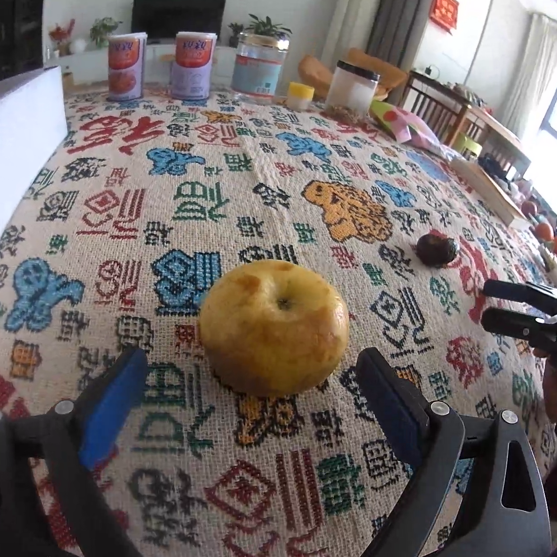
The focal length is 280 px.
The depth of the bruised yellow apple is 10.5 cm.
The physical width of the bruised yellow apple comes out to 6.3 cm.
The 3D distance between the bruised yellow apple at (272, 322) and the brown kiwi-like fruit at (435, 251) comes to 19.4 cm.
